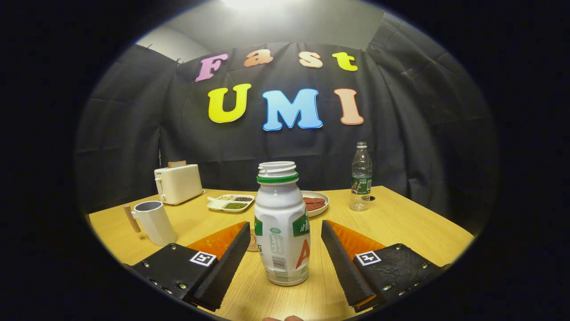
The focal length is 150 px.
From the camera's viewpoint, is the wooden table at (401, 227) closer in than the divided tray at (230, 202)?
1) No
2) Yes
2
How much further from the lens than the white juice bottle at (282, 224) is the cream toaster at (178, 183)?
1) 0.163 meters
2) 0.334 meters
3) 0.080 meters
4) 0.039 meters
2
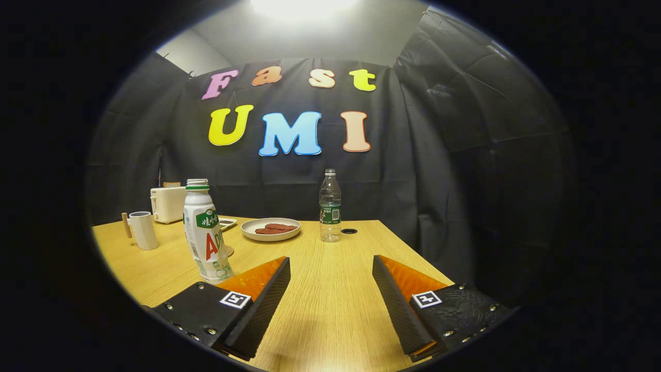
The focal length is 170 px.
From the camera's viewpoint, is the wooden table at (330, 290) closer in than the coaster at (229, 251)?
1) No
2) Yes
2
How much further from the lens than pixel (276, 297) is pixel (430, 149)?
1) 0.673 meters
2) 0.984 meters
1
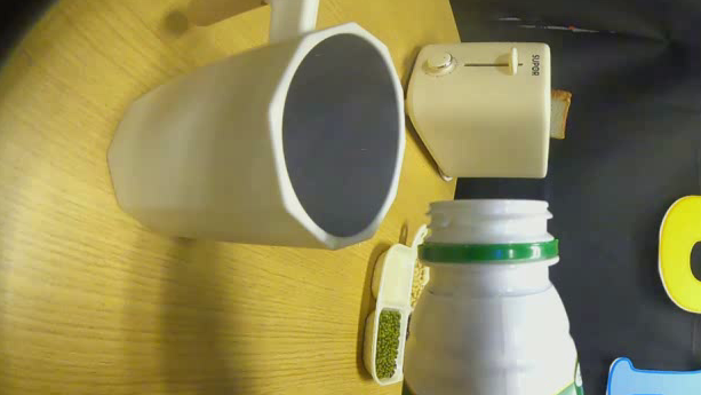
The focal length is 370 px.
From the camera's viewpoint, is pixel (446, 157) closer in than pixel (454, 350)?
1) Yes
2) No
2
How much further from the lens than pixel (323, 218) is pixel (420, 135)?
1) 0.958 meters
2) 0.539 meters
3) 0.303 meters
3
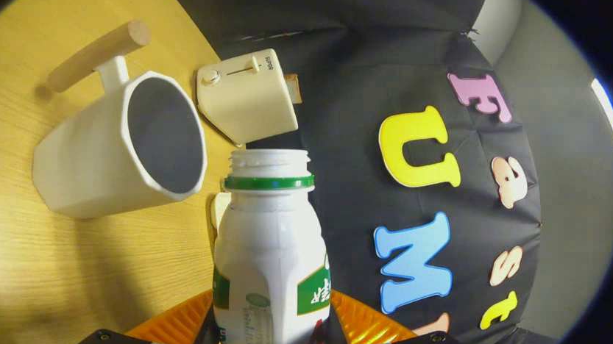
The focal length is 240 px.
From the camera's viewpoint, is the white juice bottle at (269, 275) closer in than the small cream toaster at (246, 99)?
1) No
2) Yes
2
How much further from the lens than the white mug at (93, 165) is pixel (373, 267)?
1) 2.065 meters
2) 3.731 meters
3) 0.633 meters
4) 1.143 meters
3
